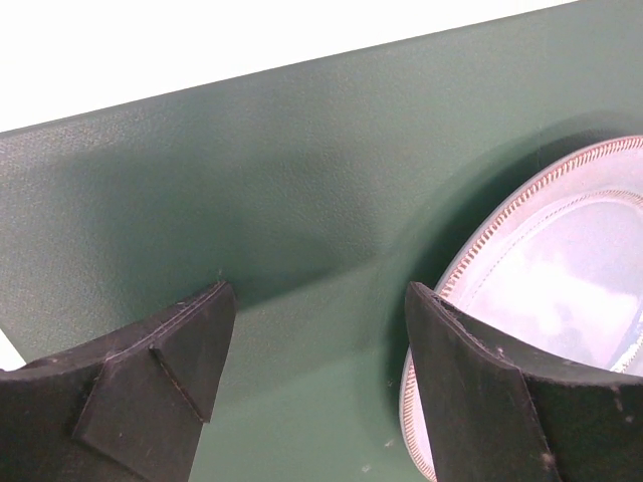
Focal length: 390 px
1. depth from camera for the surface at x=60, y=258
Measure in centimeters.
12.6 centimeters.
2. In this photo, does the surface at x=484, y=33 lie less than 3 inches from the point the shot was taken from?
No.
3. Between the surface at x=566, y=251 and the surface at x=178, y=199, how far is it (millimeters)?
197 millimeters.
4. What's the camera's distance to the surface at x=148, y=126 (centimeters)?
12.2 centimeters.
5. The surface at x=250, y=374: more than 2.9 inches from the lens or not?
Yes.
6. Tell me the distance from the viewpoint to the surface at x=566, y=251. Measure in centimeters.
21.1 centimeters.
